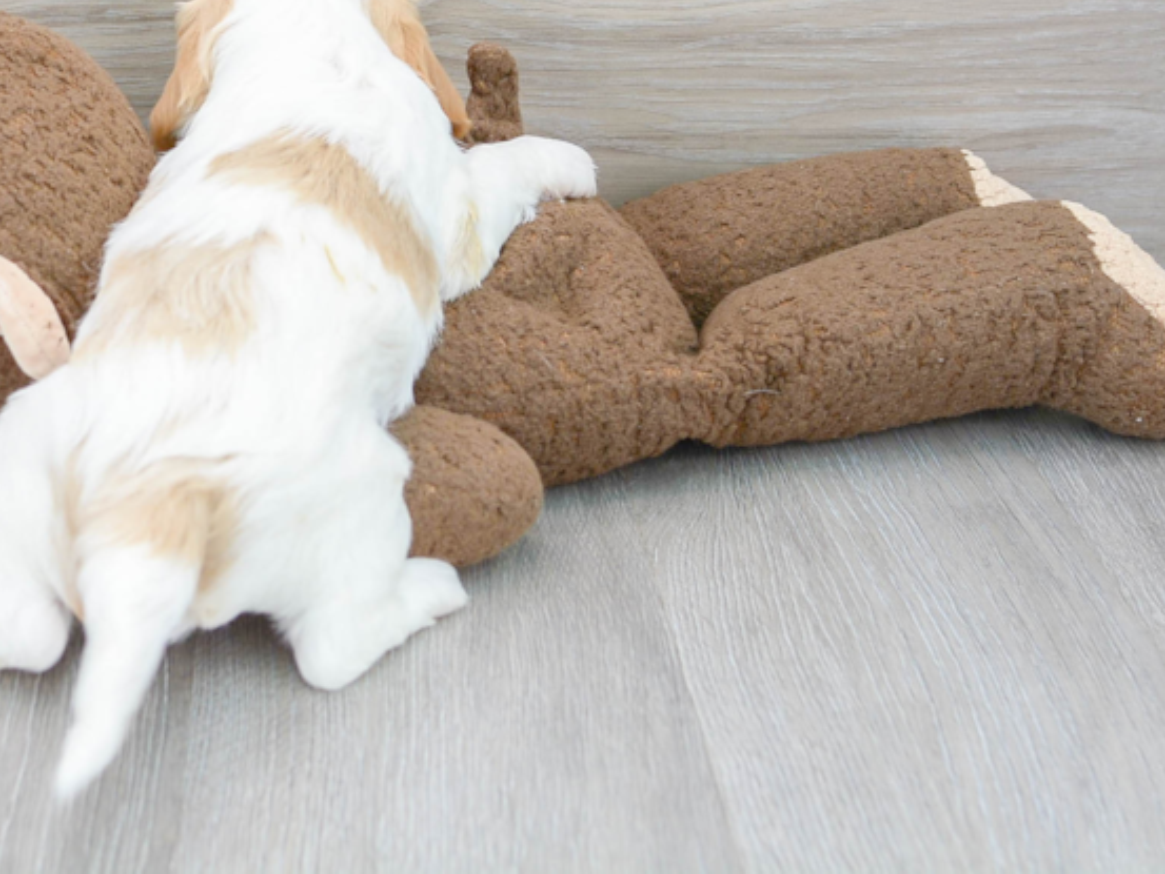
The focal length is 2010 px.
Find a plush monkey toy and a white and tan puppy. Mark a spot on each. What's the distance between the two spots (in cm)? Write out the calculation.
Plush monkey toy: at (529, 350), depth ≈ 82.0 cm
White and tan puppy: at (245, 356), depth ≈ 70.4 cm
Gap across the image ≈ 10.9 cm
Depth gap = 82.0 - 70.4 = 11.6 cm
Distance = √(gap across the image² + depth gap²) = √(10.9² + 11.6²) = 15.9 cm
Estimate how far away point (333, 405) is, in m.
0.715
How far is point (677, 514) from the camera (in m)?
0.823
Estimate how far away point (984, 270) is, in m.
0.850
